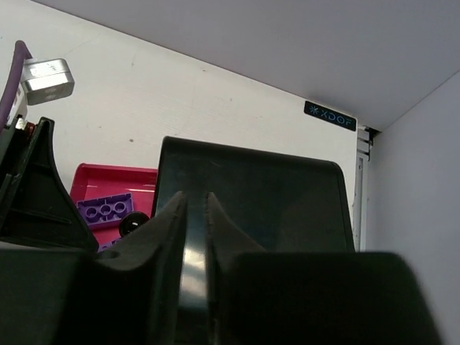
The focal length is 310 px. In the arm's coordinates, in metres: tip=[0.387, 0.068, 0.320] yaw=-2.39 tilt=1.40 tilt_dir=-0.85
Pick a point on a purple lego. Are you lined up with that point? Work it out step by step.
Purple lego: at (102, 212)
Where the gripper would land if lowered straight down: (162, 286)
Gap right in the image ≈ -0.078 m
Gap up in the image ≈ 0.067 m
Image right, in the arm's axes = (cos(yaw), sin(yaw)) = (cos(-2.39), sin(-2.39)) = (-0.731, -0.683)
Image up, in the arm's axes = (-sin(yaw), cos(yaw)) = (0.683, -0.731)
Move = gap right × image right + gap up × image up = -0.078 × (-0.731, -0.683) + 0.067 × (0.683, -0.731) = (0.103, 0.004) m
New position = tip + move = (0.387, 0.068) + (0.103, 0.004) = (0.490, 0.072) m
Length of the move = √(0.103² + 0.004²) = 0.103 m
Lined up (within 0.02 m)? 0.103 ≥ 0.02, so no
